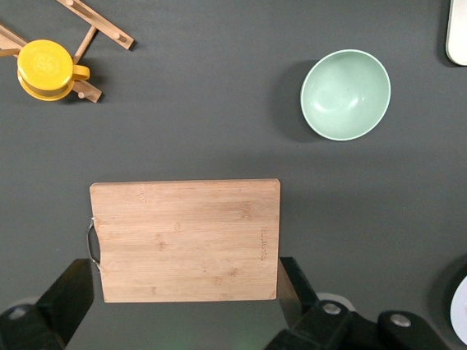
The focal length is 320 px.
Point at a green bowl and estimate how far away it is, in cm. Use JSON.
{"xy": [345, 93], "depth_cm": 51.4}
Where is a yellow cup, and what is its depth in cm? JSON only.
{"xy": [48, 71], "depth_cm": 41.6}
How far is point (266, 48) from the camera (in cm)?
51.0
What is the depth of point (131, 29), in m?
0.503
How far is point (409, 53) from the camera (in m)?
0.512
